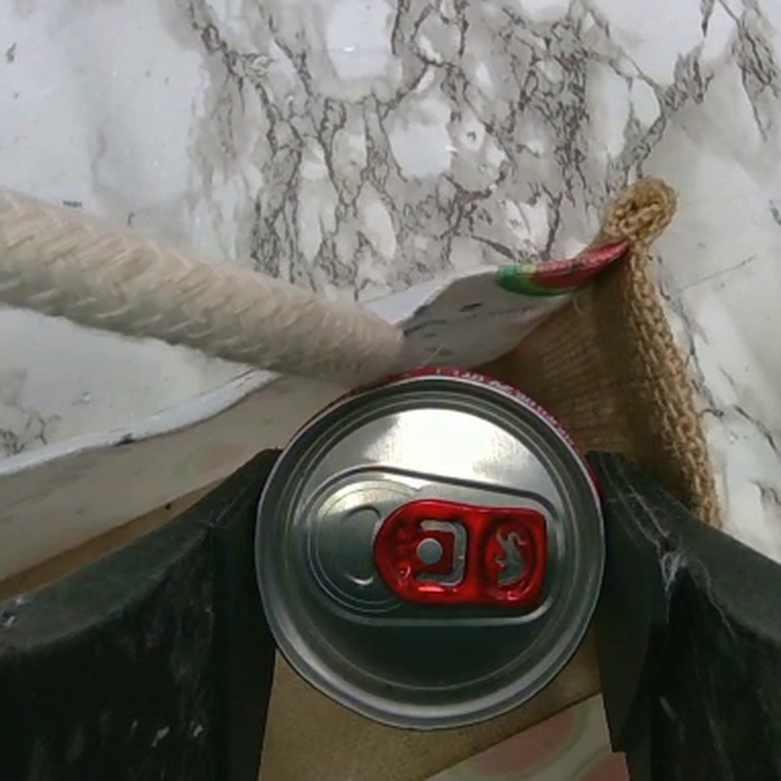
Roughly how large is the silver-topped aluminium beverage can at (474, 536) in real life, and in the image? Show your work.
Real span ≈ 5.0 cm
Opposite edges: (266, 606), (597, 496)
Span in the image = √((597 − 266)² + (606 − 496)²) = 349 px
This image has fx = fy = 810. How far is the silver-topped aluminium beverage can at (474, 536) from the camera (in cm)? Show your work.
Distance = focal length × real span ÷ span in the image = 810 × 5.0 ÷ 349 = 11.6 cm
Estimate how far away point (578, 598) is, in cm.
11.7
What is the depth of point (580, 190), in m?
0.281
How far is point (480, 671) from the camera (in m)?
0.117
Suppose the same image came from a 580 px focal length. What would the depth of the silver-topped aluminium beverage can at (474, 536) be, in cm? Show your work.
Distance = focal length × real span ÷ span in the image = 580 × 5.0 ÷ 349 = 8.3 cm
